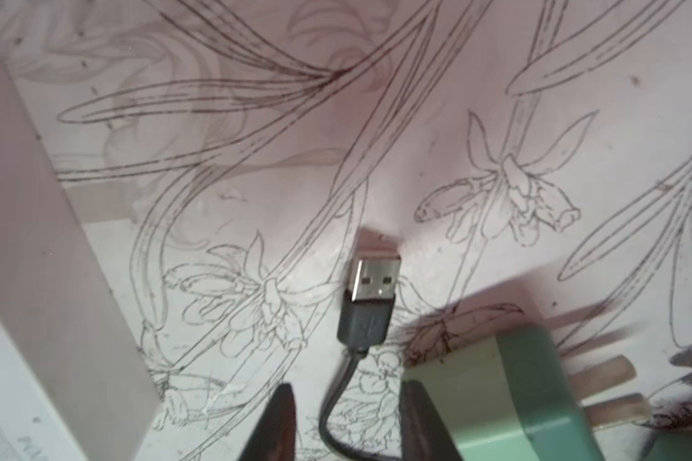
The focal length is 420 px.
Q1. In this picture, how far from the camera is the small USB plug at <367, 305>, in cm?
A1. ~11.4 cm

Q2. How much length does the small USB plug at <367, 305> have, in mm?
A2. ~27 mm

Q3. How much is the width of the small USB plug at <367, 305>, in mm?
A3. ~14 mm

